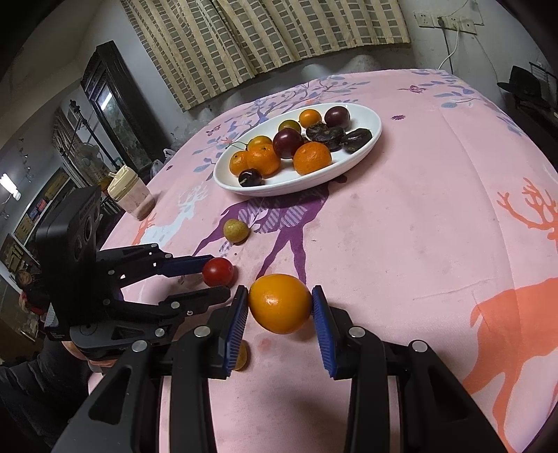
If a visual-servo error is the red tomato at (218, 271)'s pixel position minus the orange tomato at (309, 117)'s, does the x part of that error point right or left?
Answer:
left
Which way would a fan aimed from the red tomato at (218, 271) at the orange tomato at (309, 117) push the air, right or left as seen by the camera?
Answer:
right
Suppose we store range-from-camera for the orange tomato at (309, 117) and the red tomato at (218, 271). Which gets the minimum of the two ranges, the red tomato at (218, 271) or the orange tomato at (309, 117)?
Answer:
the red tomato
